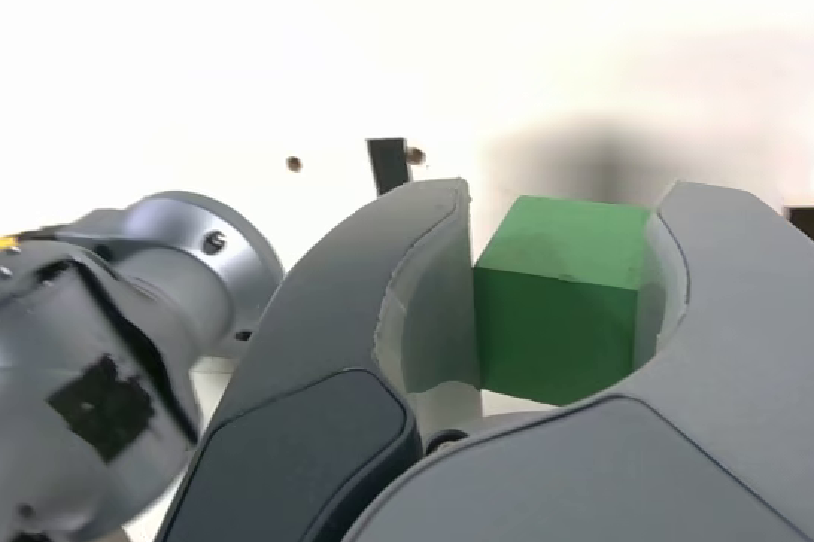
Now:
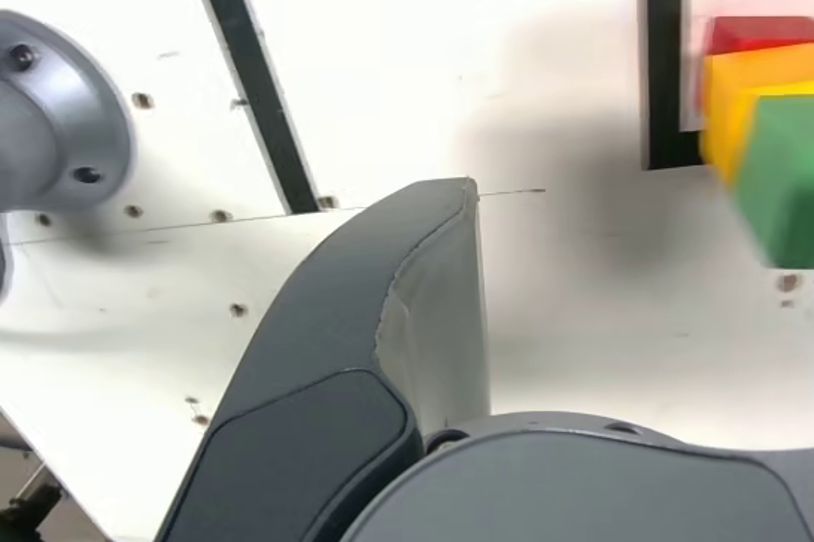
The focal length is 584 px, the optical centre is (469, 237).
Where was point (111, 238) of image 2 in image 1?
hidden
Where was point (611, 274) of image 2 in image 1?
hidden
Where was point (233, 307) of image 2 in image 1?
hidden
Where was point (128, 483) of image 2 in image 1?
out of view
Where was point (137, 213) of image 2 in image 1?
hidden
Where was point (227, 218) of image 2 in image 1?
hidden
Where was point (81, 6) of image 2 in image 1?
[269, 201]
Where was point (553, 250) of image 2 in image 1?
hidden
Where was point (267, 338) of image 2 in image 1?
on the gripper
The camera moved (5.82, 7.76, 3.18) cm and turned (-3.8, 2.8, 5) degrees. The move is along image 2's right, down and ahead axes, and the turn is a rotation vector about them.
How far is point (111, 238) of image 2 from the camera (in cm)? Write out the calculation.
Same point in image 1: hidden, so can't triangulate
Depth by eye ~ 33.8 cm
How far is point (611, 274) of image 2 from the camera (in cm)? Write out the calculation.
Same point in image 1: hidden, so can't triangulate
Depth by eye ~ 32.0 cm
